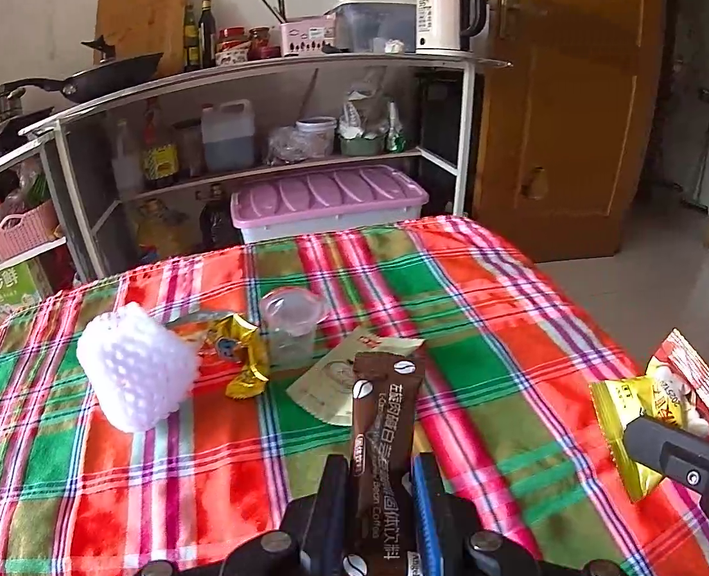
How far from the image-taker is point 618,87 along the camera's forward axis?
3.416ft

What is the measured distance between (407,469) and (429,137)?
125.6 cm

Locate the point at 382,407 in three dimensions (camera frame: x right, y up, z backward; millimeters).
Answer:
(9, -38, -121)

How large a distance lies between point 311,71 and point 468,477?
4.274 feet

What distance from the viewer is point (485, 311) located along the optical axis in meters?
0.293

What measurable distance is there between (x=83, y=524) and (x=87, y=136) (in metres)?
1.058

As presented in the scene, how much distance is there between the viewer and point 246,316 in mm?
290

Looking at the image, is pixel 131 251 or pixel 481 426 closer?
pixel 481 426

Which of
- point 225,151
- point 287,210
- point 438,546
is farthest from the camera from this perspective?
point 225,151

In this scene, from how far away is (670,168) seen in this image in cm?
229.9

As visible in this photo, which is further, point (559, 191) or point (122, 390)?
point (559, 191)

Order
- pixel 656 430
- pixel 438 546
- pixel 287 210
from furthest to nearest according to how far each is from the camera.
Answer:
pixel 287 210 > pixel 656 430 > pixel 438 546

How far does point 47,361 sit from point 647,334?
1.457 metres

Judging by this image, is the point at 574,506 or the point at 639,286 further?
the point at 639,286

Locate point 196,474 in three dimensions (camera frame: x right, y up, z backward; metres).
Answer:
(-0.087, -0.095, -0.182)

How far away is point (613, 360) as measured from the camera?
241 mm

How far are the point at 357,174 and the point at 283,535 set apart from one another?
4.046ft

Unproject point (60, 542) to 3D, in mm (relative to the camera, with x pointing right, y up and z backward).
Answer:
(-164, -124, -135)

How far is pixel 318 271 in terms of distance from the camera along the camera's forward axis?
346 millimetres

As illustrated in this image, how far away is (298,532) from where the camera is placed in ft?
0.243

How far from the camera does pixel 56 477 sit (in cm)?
17.3

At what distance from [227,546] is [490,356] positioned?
0.649ft

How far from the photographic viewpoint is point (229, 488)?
174 mm
